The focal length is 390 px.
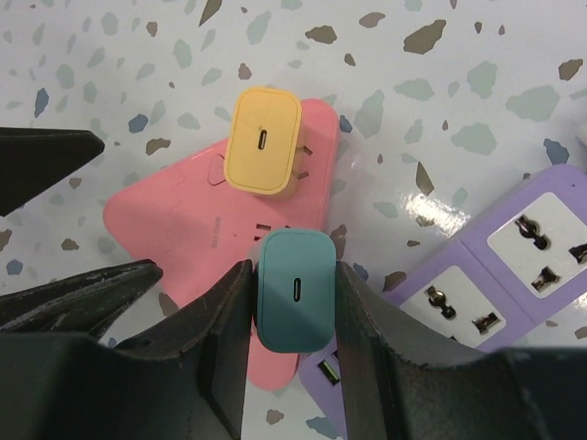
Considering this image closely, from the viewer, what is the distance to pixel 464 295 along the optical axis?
17.1 centimetres

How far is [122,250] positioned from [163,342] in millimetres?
207

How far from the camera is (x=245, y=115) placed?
6.21 inches

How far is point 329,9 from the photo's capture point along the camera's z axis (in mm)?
230

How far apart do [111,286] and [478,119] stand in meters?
0.192

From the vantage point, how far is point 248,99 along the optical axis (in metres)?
0.158

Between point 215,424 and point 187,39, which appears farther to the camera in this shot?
point 187,39

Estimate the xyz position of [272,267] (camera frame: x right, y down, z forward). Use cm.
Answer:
(-0.7, 1.6, 13.3)

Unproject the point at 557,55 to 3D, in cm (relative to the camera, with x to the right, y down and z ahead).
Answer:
(13.4, -8.3, 19.5)

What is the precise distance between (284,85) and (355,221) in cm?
9.2

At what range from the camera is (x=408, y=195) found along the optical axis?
0.696 ft

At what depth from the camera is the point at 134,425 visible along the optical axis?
51mm

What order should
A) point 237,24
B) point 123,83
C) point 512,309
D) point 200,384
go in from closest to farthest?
point 200,384, point 512,309, point 237,24, point 123,83

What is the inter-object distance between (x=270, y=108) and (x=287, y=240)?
5.6 centimetres

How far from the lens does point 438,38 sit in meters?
0.212

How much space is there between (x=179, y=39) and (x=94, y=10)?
76 mm

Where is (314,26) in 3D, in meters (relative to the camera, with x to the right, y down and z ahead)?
(0.012, -0.115, 0.232)

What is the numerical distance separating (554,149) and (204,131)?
0.646 feet

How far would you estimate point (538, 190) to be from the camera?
0.164m

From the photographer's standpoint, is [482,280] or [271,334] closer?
[271,334]

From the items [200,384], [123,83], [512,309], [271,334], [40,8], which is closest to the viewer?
[200,384]

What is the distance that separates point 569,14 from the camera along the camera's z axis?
0.194 m
